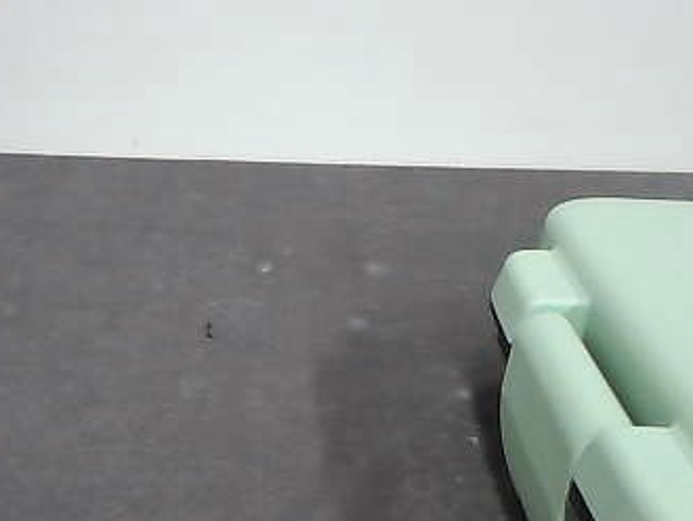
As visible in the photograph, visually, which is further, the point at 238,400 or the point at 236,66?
the point at 236,66

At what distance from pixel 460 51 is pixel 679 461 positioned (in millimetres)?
504

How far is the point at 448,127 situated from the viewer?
2.397ft

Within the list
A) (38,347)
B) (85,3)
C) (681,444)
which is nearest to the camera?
(681,444)

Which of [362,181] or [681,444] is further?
[362,181]

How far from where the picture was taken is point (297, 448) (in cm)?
38.0

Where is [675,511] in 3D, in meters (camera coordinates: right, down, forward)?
(0.079, 0.061, 0.230)

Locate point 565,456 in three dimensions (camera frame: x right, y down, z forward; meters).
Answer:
(0.065, 0.058, 0.282)

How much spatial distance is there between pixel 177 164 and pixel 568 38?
29.6cm

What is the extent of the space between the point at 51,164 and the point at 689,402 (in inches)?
21.25

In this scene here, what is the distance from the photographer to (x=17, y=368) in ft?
1.391

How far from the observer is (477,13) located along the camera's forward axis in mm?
701

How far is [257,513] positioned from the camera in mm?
340

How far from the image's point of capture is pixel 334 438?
389mm

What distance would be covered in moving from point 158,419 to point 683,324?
0.209 m

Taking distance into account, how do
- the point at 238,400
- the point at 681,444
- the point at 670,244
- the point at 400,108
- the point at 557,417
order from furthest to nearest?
the point at 400,108
the point at 238,400
the point at 670,244
the point at 557,417
the point at 681,444

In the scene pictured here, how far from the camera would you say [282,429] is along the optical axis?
0.393 m

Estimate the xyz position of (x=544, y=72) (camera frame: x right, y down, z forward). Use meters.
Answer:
(0.143, -0.135, 0.721)

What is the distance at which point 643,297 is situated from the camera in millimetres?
324

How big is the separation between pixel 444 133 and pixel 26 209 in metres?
0.310

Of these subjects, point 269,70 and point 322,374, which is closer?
point 322,374

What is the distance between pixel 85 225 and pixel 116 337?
0.496ft

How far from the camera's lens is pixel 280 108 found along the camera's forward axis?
71.6 cm
